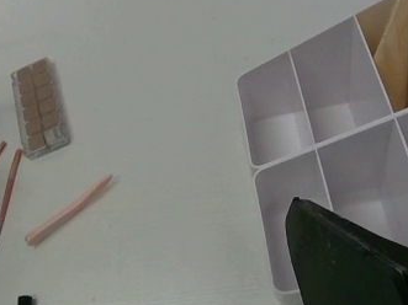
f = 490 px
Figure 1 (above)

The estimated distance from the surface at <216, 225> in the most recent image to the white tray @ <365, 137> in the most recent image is 155 mm.
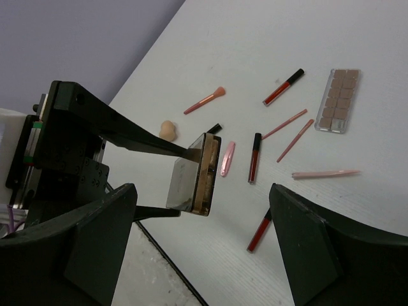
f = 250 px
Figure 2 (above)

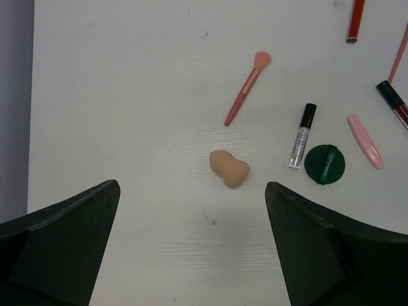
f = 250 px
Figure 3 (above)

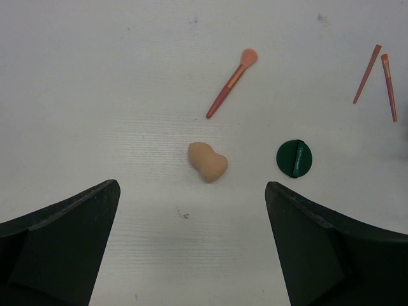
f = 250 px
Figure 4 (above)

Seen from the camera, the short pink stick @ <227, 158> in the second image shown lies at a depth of 528 mm.
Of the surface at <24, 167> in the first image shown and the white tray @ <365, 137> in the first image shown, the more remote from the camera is the surface at <24, 167> in the first image shown.
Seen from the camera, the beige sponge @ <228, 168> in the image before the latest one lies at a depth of 314 mm.
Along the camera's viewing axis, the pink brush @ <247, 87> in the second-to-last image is 346 mm out.
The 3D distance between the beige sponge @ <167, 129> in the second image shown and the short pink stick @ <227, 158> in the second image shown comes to 173 mm.
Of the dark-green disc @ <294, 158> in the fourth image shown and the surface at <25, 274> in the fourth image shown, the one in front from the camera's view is the surface at <25, 274> in the fourth image shown.
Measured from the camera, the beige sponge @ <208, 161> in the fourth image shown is 304 mm away.
